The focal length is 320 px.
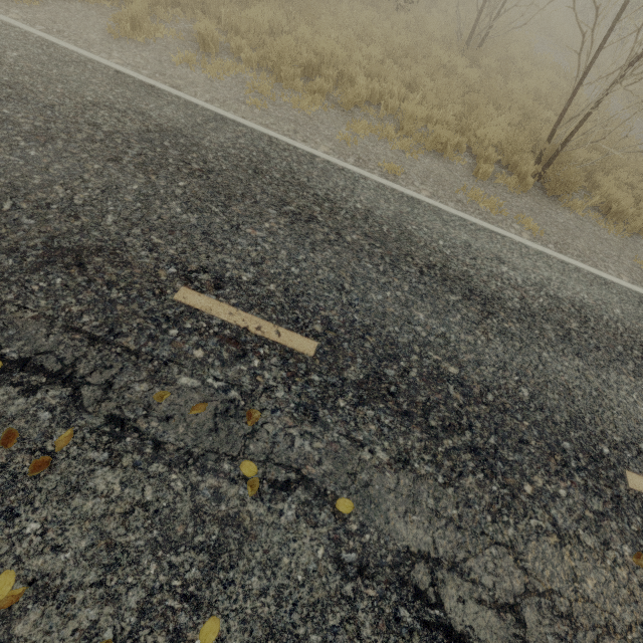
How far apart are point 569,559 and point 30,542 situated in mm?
4117

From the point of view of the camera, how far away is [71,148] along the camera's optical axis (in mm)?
3973

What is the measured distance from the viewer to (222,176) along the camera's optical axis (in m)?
4.40

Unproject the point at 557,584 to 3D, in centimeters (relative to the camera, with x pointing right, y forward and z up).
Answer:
(194, 264, -216)

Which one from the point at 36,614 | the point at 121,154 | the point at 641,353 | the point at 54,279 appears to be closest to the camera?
the point at 36,614

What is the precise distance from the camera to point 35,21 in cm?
579

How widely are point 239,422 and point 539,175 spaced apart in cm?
818

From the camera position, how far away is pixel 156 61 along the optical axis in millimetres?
6074

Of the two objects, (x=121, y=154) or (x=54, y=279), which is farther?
(x=121, y=154)

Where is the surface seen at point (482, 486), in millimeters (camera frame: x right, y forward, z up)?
(1466, 2924, -1503)

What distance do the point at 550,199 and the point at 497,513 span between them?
683 cm

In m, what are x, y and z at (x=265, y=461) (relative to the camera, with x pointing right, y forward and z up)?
(-0.45, 2.62, -1.14)

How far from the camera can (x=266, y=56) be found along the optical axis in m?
7.04

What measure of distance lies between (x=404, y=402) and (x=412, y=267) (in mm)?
1937

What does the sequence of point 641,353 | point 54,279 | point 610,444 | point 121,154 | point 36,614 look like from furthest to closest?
point 641,353 → point 121,154 → point 610,444 → point 54,279 → point 36,614

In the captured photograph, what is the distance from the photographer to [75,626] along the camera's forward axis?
76.1 inches

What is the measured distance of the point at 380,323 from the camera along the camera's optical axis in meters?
3.65

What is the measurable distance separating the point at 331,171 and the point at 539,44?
748 inches

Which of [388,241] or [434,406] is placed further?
[388,241]

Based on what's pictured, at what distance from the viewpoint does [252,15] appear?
7.09m

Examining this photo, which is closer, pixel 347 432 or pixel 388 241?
pixel 347 432

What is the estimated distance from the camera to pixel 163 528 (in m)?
2.25

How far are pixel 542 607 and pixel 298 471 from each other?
218 cm
